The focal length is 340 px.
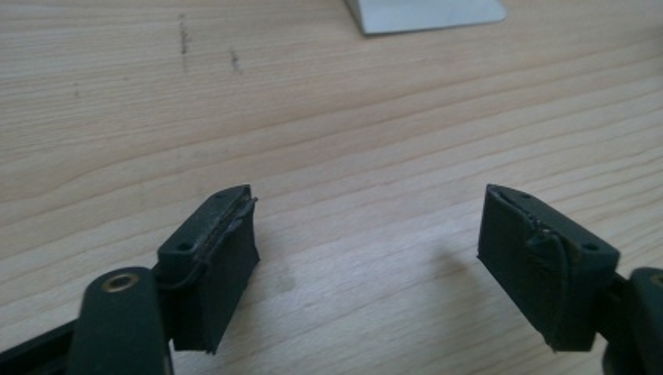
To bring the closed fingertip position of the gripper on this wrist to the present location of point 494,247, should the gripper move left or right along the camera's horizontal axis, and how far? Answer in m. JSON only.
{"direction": "right", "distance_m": 0.033}

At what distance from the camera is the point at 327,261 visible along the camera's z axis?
0.352 feet

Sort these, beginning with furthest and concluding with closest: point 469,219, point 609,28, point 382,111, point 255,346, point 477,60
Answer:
point 609,28, point 477,60, point 382,111, point 469,219, point 255,346

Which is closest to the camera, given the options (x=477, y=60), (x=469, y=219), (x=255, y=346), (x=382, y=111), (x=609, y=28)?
(x=255, y=346)

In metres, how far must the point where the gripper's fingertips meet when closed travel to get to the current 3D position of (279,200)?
0.028

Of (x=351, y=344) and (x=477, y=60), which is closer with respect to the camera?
(x=351, y=344)

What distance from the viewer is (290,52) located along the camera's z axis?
0.154 metres

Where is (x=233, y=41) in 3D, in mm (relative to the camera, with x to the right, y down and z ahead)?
(-45, -67, 155)

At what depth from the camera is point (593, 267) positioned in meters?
0.062

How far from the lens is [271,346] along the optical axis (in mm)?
94

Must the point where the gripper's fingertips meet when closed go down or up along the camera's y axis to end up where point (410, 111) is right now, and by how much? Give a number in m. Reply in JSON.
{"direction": "up", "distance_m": 0.039}

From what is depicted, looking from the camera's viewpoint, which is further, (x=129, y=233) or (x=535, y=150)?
(x=535, y=150)

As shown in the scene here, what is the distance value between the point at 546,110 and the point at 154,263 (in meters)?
0.167

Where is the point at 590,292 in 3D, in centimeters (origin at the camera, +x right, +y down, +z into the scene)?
(4.9, 2.0, 6.3)

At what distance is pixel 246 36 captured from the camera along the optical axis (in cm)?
15.7

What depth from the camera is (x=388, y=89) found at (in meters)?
0.148

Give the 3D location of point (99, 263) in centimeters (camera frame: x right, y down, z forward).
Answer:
(-7.0, 2.3, 10.1)

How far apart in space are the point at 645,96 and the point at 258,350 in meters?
0.202

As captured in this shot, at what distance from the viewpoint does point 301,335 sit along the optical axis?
0.096 metres

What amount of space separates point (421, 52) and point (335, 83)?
49 millimetres

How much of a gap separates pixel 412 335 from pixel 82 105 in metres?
0.144

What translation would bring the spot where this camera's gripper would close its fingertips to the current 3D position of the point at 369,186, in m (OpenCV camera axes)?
(0.004, -0.008, 0.009)

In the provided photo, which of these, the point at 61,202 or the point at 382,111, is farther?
the point at 382,111

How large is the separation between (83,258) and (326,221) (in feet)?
0.244

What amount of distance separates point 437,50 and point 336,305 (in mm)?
129

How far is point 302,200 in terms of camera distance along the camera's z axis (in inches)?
4.62

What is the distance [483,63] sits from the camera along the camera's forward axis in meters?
0.162
